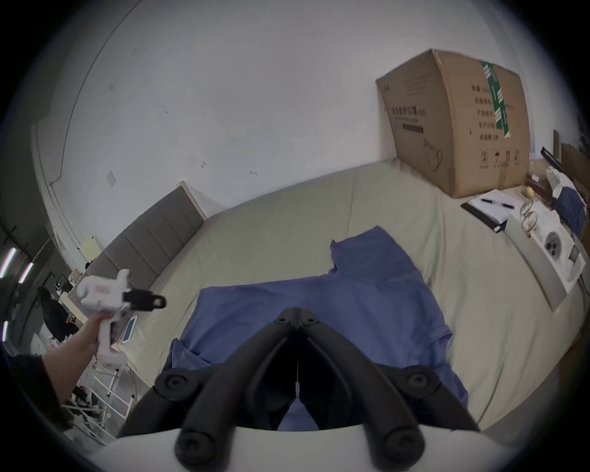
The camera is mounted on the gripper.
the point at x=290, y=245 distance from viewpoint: 22.2 inches
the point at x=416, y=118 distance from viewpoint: 19.1 inches
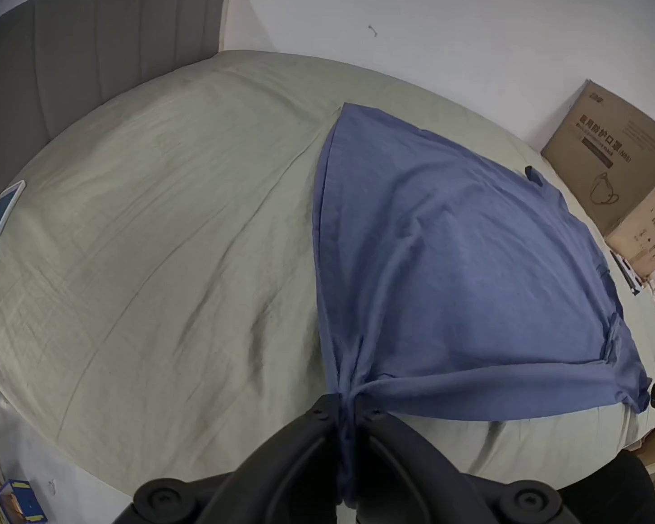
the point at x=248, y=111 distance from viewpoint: 13.8 inches
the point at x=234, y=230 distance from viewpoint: 8.1 inches
